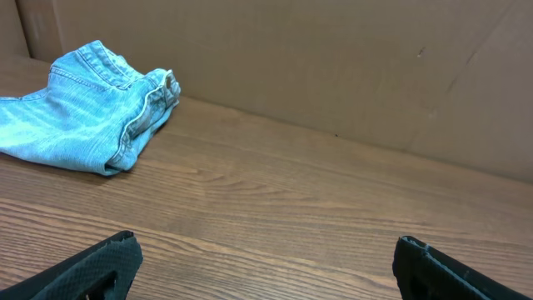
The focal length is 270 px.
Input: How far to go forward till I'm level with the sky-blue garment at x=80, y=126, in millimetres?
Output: 273
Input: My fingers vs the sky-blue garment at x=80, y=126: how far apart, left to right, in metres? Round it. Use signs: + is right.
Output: -0.26
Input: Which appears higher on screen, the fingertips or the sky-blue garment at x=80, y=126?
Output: the sky-blue garment at x=80, y=126
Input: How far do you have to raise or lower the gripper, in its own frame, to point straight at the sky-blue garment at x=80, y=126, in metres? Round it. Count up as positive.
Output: -0.06
